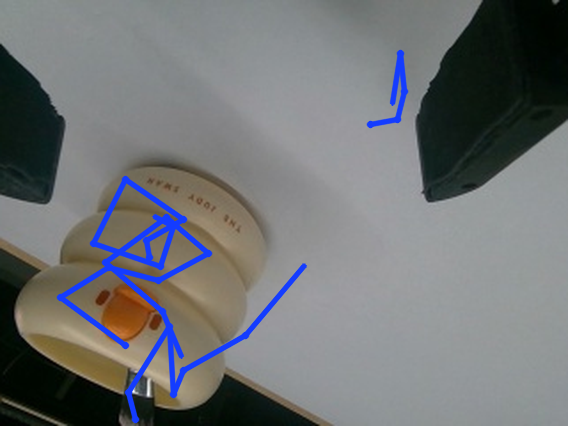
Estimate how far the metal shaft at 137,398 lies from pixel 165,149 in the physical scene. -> 13.2cm.
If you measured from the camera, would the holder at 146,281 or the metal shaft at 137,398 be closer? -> The holder.
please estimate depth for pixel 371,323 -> 27.1cm.
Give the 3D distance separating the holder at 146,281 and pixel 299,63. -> 10.8cm.
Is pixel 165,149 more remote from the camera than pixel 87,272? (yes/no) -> Yes.
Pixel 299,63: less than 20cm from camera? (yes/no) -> Yes.
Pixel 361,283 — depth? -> 23.8cm.
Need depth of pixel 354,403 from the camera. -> 40.8cm.
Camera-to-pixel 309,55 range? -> 14.2cm.
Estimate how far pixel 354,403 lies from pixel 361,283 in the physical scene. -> 23.4cm.
